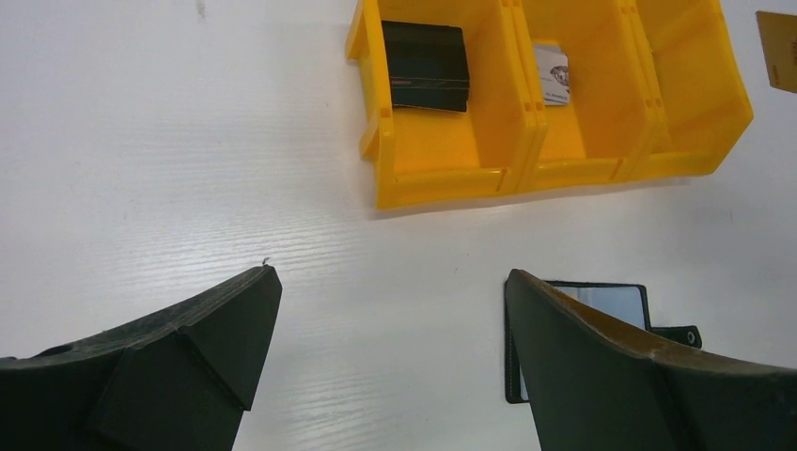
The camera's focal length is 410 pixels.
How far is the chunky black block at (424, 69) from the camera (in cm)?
36.1
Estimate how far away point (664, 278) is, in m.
0.412
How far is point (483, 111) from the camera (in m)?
0.353
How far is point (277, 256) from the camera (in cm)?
31.0
